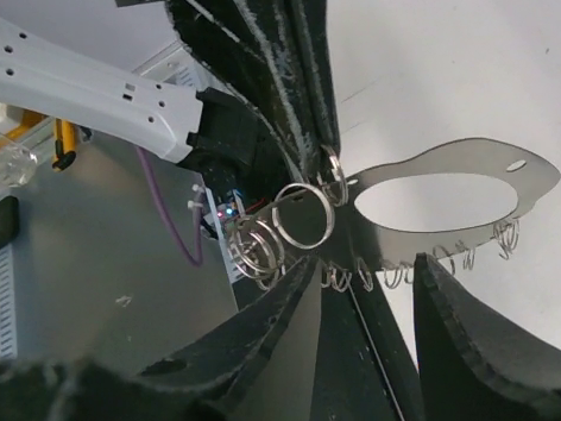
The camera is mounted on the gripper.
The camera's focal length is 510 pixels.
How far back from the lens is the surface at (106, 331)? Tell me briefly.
I'd estimate 68.9cm.

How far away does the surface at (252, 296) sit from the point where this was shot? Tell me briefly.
Close to 59.2cm.

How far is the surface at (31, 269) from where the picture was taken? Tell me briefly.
Approximately 80.2cm.

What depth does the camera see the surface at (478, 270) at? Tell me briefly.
47.0cm.

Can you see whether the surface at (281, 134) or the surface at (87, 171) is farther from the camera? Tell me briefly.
The more distant is the surface at (87, 171).

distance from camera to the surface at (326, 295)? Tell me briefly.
It's roughly 54.7cm from the lens.

